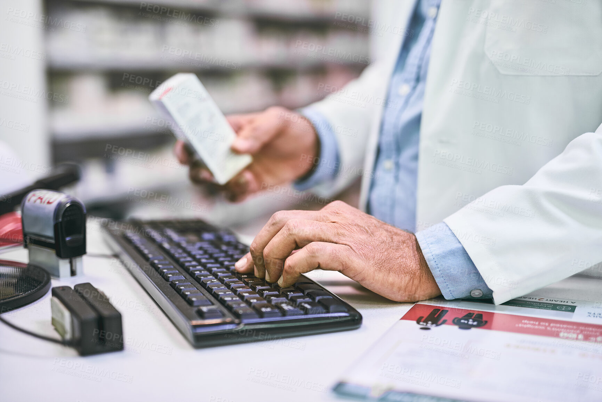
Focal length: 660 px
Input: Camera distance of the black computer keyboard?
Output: About 76.6 cm from the camera.
